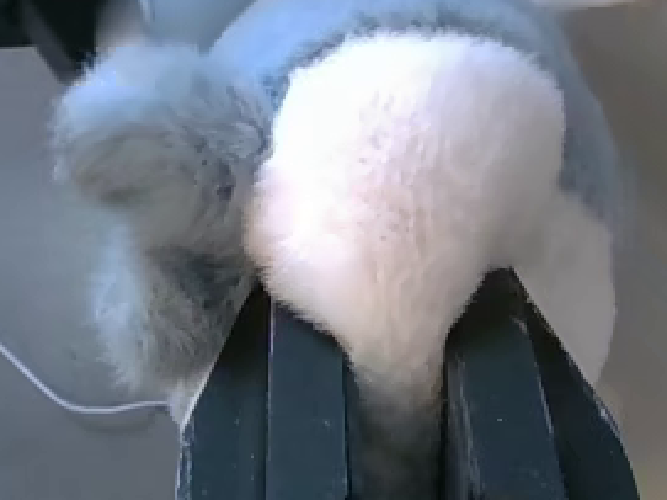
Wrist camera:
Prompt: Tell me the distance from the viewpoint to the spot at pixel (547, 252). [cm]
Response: It's about 10.9 cm away.

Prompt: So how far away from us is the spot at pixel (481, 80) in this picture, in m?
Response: Approximately 0.100 m.

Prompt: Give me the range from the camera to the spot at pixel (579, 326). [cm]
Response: About 11.2 cm from the camera.

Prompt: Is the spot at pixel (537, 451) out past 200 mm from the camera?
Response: Nope

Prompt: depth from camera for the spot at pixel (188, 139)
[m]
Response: Roughly 0.098 m.

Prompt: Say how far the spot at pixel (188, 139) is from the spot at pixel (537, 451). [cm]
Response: roughly 4.5 cm

